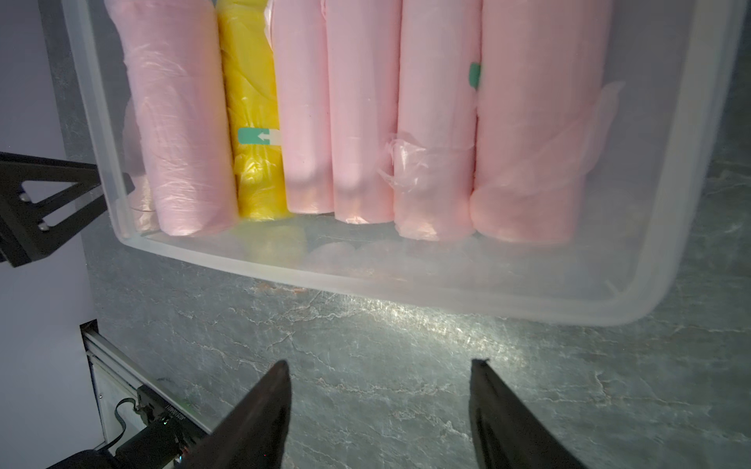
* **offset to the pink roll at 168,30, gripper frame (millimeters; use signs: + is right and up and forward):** [-113, 114, 108]
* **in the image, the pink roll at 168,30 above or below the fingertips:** above
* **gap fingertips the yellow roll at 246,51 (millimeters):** 188
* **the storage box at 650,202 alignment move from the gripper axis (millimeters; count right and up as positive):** [140, 39]
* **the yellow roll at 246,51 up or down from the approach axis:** up
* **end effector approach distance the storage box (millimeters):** 65
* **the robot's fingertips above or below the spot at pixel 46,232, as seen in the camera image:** below
